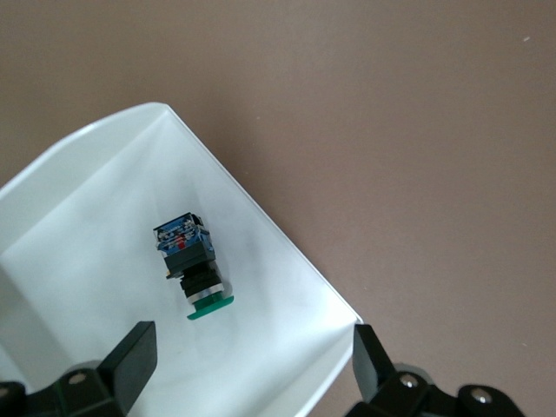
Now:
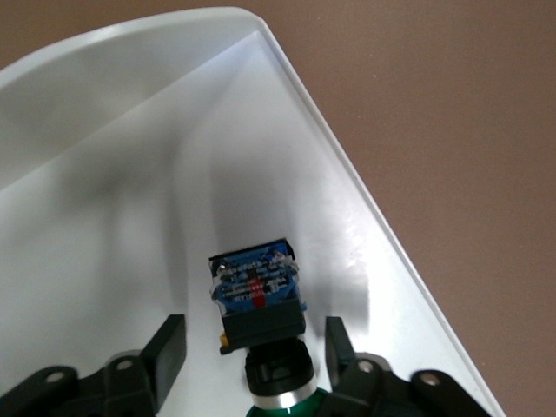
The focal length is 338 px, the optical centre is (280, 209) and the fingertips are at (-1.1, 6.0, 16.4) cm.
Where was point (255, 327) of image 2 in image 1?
[182, 259]
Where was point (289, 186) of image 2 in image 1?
[196, 188]
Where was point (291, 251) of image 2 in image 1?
[195, 217]
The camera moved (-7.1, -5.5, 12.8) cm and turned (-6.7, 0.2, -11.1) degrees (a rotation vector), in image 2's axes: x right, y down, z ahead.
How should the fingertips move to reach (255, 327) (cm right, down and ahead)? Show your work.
In image 1: (182, 259)
Lens distortion: small
With the camera's turn undone = (182, 259) rotated by (6.7, -0.2, 11.1) degrees = (177, 200)
Shift in y = 200 - 327 = -127 px
Pixels from centre = 200 - 209 = -9 px
Depth = (focal length * move down - pixels from centre * move ahead) / shift = (338 * (-5.5) - (-9) * 12.8) / (-127) = (-1859 - (-115.2)) / (-127) = -1743.8 / (-127) = 13.7 cm
Right of the camera = (x - centre x) * depth / focal length = (255 - 280) * 13.7 / 338 = -1.0 cm
Down from the camera = (y - centre y) * depth / focal length = (327 - 209) * 13.7 / 338 = 4.8 cm
Offset = (right, down, depth) - fingertips = (-1.0, 4.8, 13.7) - (-1.1, 6.0, 16.4) = (0.1, -1.2, -2.7) cm
Between the fingers? maybe
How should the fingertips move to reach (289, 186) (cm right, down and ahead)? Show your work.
In image 1: (196, 188)
Lens distortion: small
With the camera's turn undone = (196, 188) rotated by (6.7, -0.2, 11.1) degrees = (203, 132)
Shift in x = 203 - 289 = -86 px
Pixels from centre = 203 - 280 = -77 px
Depth = (focal length * move right - pixels from centre * move ahead) / shift = (338 * (-7.1) - (-77) * 12.8) / (-86) = (-2399.8 - (-985.6)) / (-86) = -1414.2 / (-86) = 16.4 cm
Right of the camera = (x - centre x) * depth / focal length = (289 - 280) * 16.4 / 338 = 0.4 cm
Down from the camera = (y - centre y) * depth / focal length = (186 - 209) * 16.4 / 338 = -1.1 cm
Offset = (right, down, depth) - fingertips = (0.4, -1.1, 16.4) - (-1.1, 6.0, 16.4) = (1.5, -7.1, 0.0) cm
Between the fingers? no
